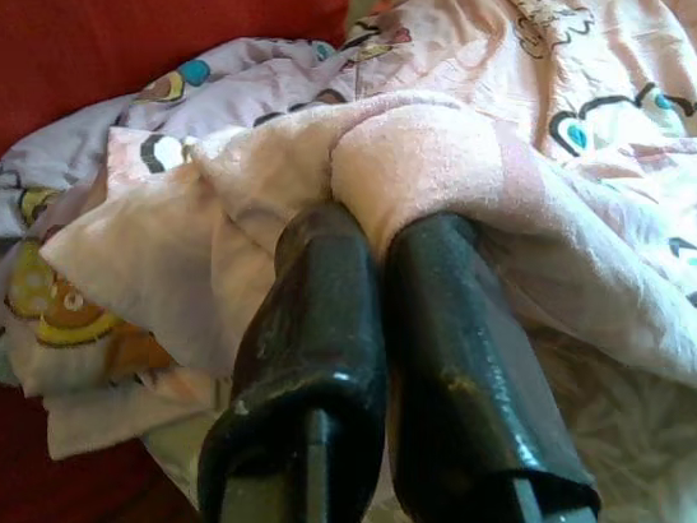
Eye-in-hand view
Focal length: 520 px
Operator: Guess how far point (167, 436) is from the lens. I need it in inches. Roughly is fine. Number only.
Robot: 16
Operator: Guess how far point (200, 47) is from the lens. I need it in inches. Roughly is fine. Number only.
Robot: 23
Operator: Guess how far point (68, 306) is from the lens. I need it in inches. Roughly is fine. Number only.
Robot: 15
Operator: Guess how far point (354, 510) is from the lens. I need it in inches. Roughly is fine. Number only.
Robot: 3
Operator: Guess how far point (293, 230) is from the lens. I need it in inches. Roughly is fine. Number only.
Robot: 3
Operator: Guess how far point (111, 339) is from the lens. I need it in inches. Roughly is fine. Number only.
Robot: 15
